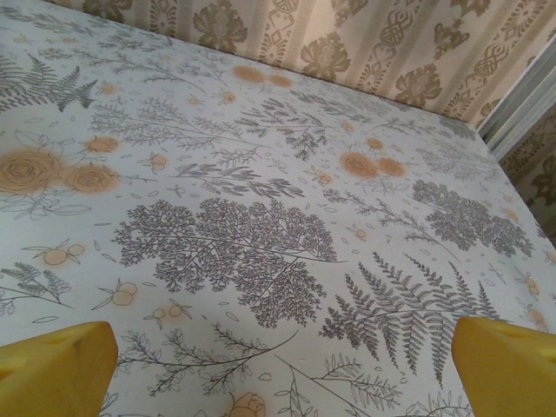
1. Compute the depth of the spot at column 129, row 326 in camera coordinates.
0.183 m
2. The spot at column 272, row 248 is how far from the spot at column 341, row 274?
0.054 m
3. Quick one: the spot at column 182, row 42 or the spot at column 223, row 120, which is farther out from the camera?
The spot at column 182, row 42
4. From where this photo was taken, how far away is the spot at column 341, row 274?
0.248 m
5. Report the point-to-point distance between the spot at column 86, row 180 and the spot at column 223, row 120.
0.142 m
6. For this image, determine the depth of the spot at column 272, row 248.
0.246 m
